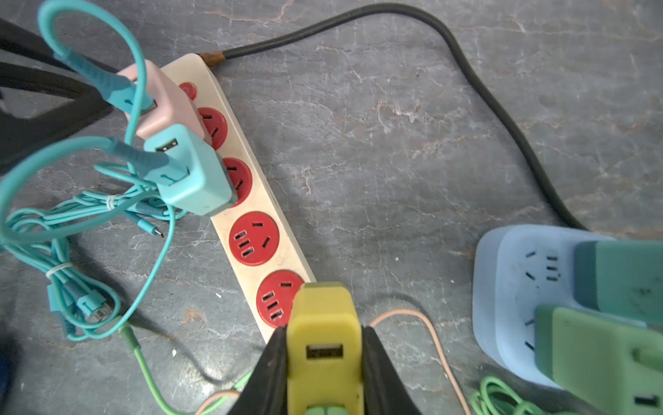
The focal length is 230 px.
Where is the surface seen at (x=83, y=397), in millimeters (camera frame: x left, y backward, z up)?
(190, -184, -141)

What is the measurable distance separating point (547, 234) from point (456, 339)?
9.7 cm

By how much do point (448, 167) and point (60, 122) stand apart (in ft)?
0.859

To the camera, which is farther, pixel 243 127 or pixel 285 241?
pixel 243 127

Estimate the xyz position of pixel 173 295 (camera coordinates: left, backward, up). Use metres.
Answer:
(0.125, -0.194, -0.069)

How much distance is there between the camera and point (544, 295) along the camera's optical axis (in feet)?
0.514

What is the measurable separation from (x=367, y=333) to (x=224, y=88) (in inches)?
9.01

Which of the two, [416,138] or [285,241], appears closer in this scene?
[285,241]

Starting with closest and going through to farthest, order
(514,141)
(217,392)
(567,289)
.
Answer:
(567,289)
(217,392)
(514,141)

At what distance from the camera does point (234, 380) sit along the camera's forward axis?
0.183 meters

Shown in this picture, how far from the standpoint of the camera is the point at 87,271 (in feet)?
0.652

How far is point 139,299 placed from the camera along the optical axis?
0.171 m

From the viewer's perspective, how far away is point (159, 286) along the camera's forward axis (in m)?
0.195

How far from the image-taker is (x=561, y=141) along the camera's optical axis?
20.4 cm

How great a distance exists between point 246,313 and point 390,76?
23.3cm

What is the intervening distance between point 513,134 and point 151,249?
1.064 ft

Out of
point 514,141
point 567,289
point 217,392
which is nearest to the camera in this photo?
point 567,289

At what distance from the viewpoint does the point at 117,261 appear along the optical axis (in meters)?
0.199

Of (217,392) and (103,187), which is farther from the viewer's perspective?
(103,187)

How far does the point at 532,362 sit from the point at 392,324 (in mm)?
88

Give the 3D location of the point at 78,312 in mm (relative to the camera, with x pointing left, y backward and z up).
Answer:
(190, -179, -76)

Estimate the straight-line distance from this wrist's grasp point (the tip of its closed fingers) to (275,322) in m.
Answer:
0.076

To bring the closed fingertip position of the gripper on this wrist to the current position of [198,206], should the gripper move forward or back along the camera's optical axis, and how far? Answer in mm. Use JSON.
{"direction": "forward", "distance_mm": 46}

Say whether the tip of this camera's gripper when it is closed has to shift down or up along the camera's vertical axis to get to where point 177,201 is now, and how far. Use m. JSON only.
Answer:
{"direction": "up", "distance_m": 0.053}

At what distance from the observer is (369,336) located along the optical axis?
3.34 inches

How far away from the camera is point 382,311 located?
0.615 ft

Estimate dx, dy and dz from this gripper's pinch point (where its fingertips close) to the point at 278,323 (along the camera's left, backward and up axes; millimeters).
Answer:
(31, -64, -24)
